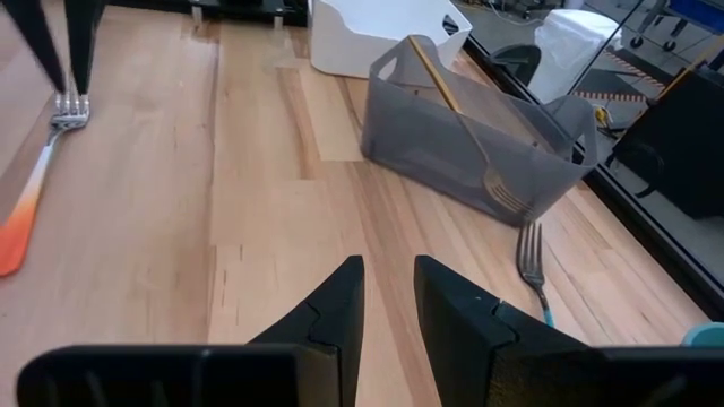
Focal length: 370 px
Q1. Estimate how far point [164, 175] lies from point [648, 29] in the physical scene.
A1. Around 456.6 centimeters.

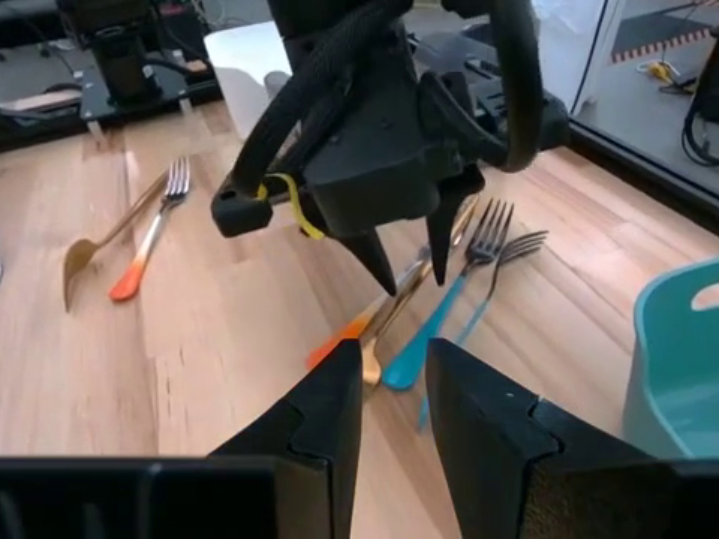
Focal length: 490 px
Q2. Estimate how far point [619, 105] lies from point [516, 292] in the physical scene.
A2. Around 238.3 centimeters.

